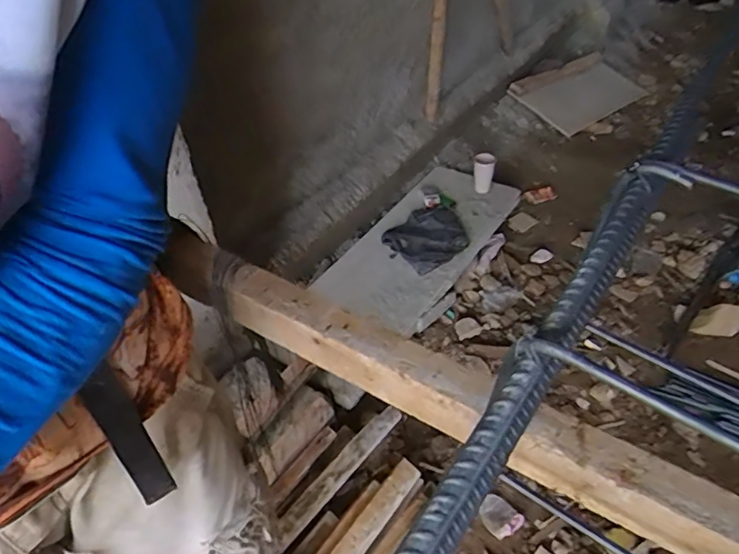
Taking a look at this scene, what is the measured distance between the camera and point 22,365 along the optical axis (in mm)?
236

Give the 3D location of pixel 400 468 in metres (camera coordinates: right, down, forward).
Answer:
(0.070, 0.431, 1.252)

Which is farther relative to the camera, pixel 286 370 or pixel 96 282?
pixel 286 370

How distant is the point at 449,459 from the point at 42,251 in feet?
4.107

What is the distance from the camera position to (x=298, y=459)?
4.093 feet

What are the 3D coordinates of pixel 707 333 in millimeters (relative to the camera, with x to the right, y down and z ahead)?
(991, 165, 1634)

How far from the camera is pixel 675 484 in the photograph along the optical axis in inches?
15.42

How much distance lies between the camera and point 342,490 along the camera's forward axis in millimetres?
1337

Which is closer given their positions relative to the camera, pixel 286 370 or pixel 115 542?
pixel 115 542

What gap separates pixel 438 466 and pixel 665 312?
896 mm

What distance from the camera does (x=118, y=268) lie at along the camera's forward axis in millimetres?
270

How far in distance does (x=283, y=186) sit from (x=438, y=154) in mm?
818

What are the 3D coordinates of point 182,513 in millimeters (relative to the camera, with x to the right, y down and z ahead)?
(-172, 218, 513)

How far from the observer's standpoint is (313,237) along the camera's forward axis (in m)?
1.766

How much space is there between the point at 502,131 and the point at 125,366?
2449 millimetres

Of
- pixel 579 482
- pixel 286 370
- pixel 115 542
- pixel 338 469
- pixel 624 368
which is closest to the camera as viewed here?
pixel 579 482

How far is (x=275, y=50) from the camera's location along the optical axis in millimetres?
1689

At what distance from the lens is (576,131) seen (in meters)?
2.439

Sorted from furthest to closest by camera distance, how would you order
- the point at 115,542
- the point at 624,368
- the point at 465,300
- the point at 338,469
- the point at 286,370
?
1. the point at 465,300
2. the point at 624,368
3. the point at 286,370
4. the point at 338,469
5. the point at 115,542

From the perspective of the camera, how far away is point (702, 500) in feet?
1.258

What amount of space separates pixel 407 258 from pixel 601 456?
1344mm

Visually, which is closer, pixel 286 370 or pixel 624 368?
pixel 286 370

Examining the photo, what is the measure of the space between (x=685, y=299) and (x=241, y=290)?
1.624 metres
